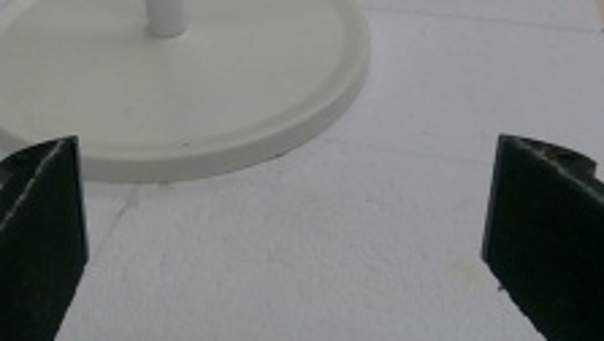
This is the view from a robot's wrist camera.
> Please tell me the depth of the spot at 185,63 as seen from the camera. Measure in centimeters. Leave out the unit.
27.7
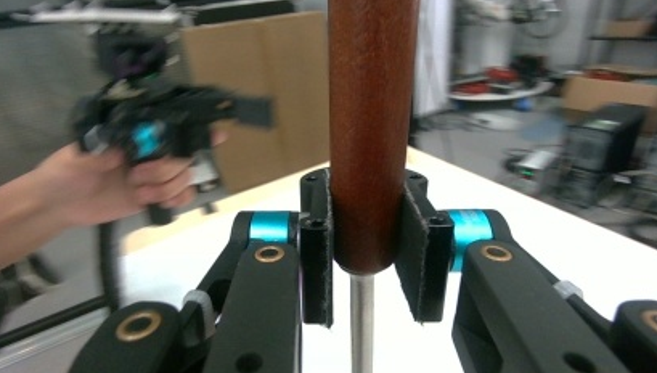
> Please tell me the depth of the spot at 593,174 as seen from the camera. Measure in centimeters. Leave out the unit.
146.3
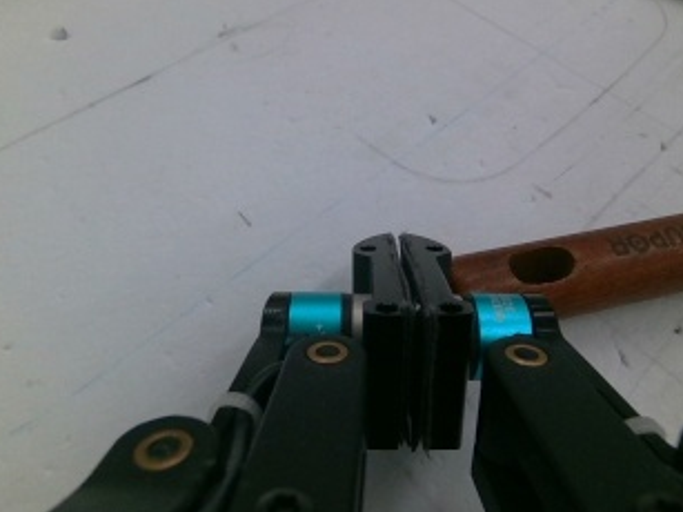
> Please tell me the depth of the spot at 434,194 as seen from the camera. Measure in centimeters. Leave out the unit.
13.3
